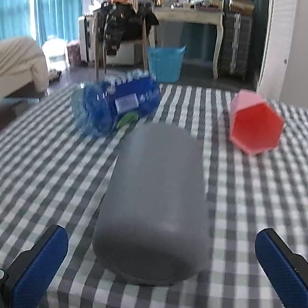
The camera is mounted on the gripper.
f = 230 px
Prompt: Which is closest to the camera between the grey cup seen at (156, 206) and the blue plastic bottle seen at (115, 106)?
Response: grey cup

Prompt: Which is closest to the camera between the pink hexagonal cup seen at (254, 124) and the checked tablecloth seen at (291, 210)?
Response: checked tablecloth

Prompt: Which is closest to the camera between pixel (307, 68) and pixel (185, 283)?
Response: pixel (185, 283)

Prompt: Which is closest to the camera between pixel (191, 41) and pixel (209, 256)?
Response: pixel (209, 256)

Prompt: Which is closest to the camera between pixel (186, 54) and pixel (216, 228)?
Response: pixel (216, 228)

Prompt: I'd like the distance from the camera to pixel (94, 8). Use centimeters. Number only.
Response: 243.5

